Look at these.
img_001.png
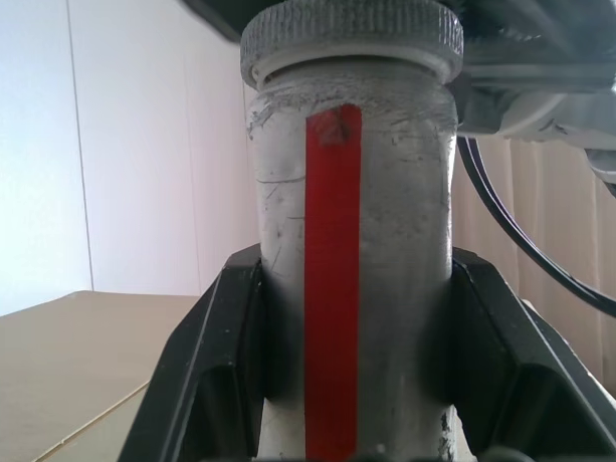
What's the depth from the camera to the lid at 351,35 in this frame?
About 6.1 centimeters.
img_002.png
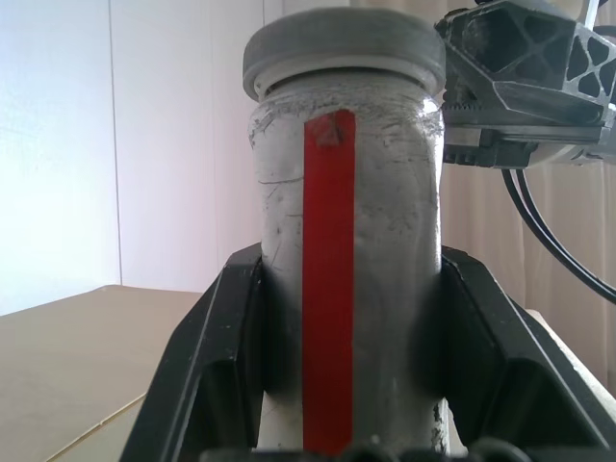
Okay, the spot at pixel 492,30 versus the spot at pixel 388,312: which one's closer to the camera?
The spot at pixel 388,312.
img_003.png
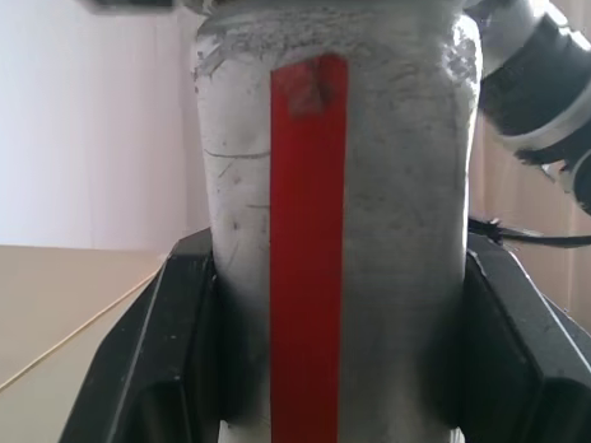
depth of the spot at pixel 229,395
About 7.6 centimeters.
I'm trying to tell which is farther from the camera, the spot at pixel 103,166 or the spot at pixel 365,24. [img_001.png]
The spot at pixel 103,166.
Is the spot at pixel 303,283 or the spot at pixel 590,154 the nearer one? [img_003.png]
The spot at pixel 303,283.
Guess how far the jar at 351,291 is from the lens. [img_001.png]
About 6.7 centimeters.
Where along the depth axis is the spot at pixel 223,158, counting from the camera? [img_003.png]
About 6.7 centimeters.
